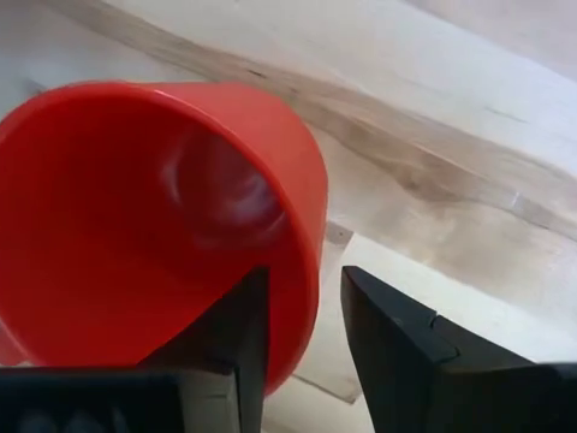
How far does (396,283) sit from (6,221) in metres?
0.150

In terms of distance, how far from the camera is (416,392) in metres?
0.067

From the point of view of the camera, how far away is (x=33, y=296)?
10.7 centimetres

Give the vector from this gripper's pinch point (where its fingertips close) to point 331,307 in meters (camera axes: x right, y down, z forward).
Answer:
(0.013, 0.025, 0.080)

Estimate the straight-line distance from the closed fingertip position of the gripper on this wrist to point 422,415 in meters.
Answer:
0.049

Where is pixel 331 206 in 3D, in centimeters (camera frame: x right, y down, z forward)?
(1.9, -0.4, 17.2)

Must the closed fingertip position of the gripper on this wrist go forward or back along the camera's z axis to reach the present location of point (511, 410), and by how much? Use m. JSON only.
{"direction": "back", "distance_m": 0.064}

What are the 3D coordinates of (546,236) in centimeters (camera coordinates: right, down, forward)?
(10.6, 0.8, 16.2)

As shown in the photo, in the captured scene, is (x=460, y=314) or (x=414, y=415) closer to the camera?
(x=414, y=415)

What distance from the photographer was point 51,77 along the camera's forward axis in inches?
6.83

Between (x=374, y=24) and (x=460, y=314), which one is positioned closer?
(x=374, y=24)

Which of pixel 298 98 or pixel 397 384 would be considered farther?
pixel 298 98

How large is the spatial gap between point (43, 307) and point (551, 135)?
0.602ft

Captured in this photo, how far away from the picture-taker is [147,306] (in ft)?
0.436

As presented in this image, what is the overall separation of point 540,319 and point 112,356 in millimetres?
175

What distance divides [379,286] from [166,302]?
81 mm

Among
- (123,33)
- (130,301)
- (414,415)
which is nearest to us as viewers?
(414,415)

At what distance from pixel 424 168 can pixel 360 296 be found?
0.291 feet

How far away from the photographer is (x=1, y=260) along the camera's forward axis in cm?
10.0

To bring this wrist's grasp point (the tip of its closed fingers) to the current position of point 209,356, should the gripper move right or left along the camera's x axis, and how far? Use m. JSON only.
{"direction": "left", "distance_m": 0.020}

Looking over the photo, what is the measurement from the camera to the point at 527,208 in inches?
6.28

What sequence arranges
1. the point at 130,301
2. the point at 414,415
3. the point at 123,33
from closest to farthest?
1. the point at 414,415
2. the point at 130,301
3. the point at 123,33

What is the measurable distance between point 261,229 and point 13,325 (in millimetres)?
95

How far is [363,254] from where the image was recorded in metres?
0.178

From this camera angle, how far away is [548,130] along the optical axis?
5.86 inches

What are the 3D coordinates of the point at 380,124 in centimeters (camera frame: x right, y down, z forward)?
(3.7, -3.7, 15.8)

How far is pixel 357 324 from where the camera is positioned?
0.094 meters
